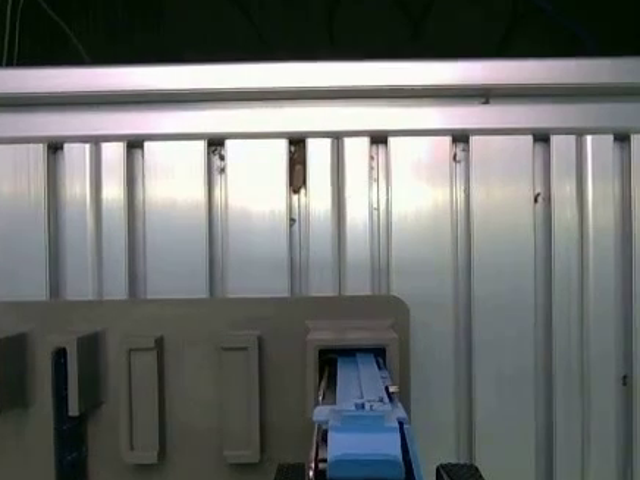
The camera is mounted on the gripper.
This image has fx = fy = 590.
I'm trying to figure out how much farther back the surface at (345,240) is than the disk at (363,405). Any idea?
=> 13 centimetres
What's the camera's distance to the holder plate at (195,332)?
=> 28 centimetres
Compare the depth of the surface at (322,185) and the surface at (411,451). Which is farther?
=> the surface at (322,185)
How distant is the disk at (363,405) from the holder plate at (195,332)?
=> 14 centimetres
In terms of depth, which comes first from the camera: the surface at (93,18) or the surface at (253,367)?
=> the surface at (253,367)
